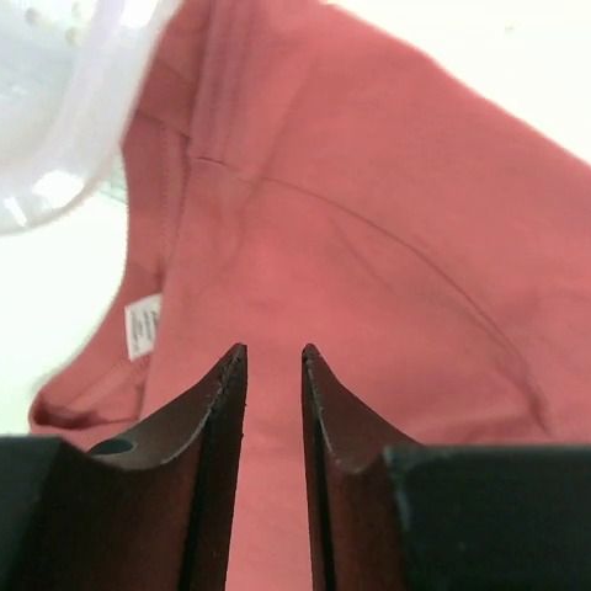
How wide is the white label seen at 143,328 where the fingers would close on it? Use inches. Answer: about 0.6 inches
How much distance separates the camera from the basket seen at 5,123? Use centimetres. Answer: about 20.2 centimetres
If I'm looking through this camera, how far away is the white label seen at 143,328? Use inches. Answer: about 9.2 inches
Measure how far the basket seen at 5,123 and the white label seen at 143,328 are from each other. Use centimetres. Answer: about 10.6 centimetres
